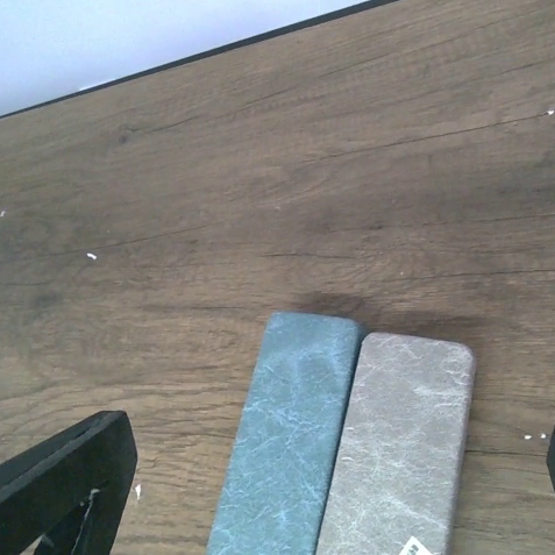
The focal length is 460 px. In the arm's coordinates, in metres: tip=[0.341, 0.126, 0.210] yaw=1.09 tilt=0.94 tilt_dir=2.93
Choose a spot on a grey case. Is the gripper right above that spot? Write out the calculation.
Grey case: pixel (397, 470)
Going straight down, the gripper lands at: (449, 473)
Error right in the image: about -0.027 m
Error up in the image: about 0.002 m
Image right, in the arm's axes = (cos(yaw), sin(yaw)) = (cos(1.09), sin(1.09)) = (0.462, 0.887)
Image up, in the arm's axes = (-sin(yaw), cos(yaw)) = (-0.887, 0.462)
Move = error right * image right + error up * image up = -0.027 * (0.462, 0.887) + 0.002 * (-0.887, 0.462) = (-0.014, -0.023) m
Goal = tip + move = (0.341, 0.126) + (-0.014, -0.023) = (0.327, 0.103) m
Length of the move = sqrt((-0.014)^2 + (-0.023)^2) = 0.027 m
Lined up (within 0.02 m)? 0.027 >= 0.02, so no
